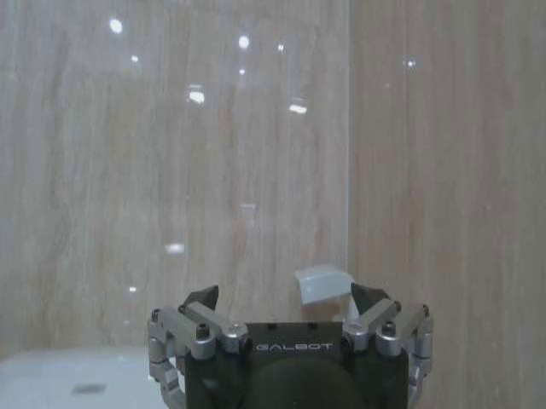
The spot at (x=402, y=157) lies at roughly 0.490 metres from the camera.
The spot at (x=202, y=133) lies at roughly 0.626 metres from the camera.
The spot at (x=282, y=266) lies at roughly 0.595 metres from the camera.
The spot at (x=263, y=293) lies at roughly 0.583 metres from the camera.
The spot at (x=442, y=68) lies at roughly 0.393 metres from the camera.
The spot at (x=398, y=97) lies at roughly 0.506 metres from the camera.
